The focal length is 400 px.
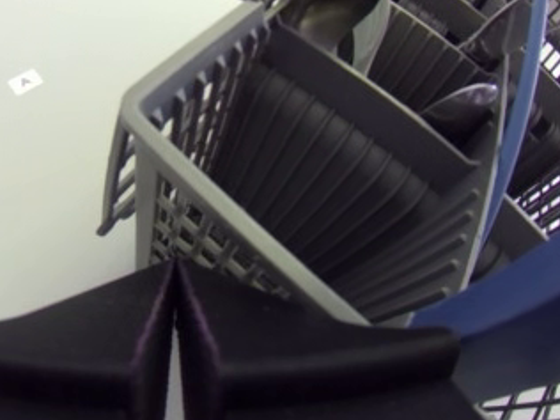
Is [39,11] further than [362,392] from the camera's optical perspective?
Yes

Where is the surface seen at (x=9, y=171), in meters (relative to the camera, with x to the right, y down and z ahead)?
(-0.132, -0.017, 0.166)

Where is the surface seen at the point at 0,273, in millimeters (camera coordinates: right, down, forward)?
(-121, 32, 146)

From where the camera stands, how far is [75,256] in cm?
16.3

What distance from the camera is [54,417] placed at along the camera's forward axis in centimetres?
3.6

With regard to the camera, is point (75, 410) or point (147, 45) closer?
point (75, 410)

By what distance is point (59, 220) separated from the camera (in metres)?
0.166

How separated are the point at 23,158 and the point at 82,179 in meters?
0.034

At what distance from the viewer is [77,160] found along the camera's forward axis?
18.1 centimetres

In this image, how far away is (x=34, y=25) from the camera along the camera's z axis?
0.677 ft

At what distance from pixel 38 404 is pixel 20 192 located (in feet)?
0.533

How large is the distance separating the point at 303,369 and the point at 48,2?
0.944 ft

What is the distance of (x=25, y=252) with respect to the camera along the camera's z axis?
0.154 metres

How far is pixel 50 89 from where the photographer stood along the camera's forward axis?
192mm

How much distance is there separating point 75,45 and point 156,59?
0.054 metres

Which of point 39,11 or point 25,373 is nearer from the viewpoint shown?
point 25,373

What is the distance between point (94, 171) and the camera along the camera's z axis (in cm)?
18.2

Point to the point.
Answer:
[176,289]
